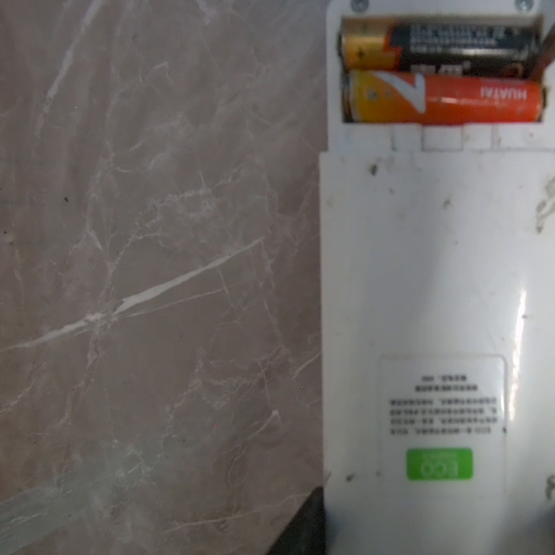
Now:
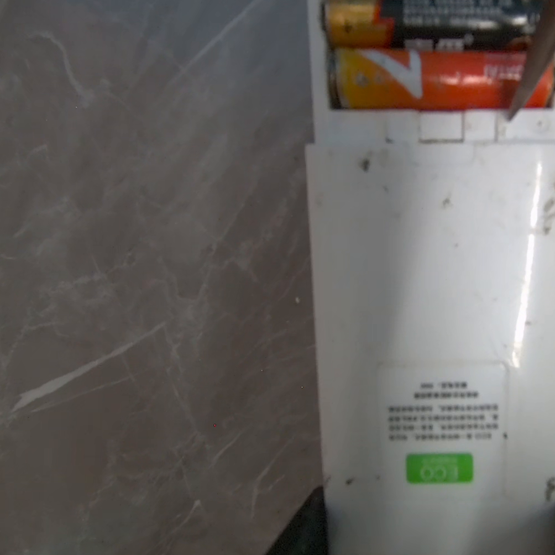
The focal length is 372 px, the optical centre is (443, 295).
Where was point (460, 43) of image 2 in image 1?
moved
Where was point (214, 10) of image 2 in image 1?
out of view
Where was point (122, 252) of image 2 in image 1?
[229, 168]
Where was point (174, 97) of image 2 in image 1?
[294, 12]
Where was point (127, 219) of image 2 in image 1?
[236, 136]
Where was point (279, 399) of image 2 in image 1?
hidden
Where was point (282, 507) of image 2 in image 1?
hidden
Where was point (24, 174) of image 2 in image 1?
[144, 91]
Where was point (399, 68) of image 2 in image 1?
moved
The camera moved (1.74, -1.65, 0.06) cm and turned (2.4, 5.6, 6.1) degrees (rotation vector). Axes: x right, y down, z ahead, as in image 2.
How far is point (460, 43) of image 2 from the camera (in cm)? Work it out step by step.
In image 1: it moved, so can't triangulate
Depth by eye ~ 7.6 cm
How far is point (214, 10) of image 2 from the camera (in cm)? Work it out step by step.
In image 1: out of view, so can't triangulate
Depth by eye ~ 11.3 cm
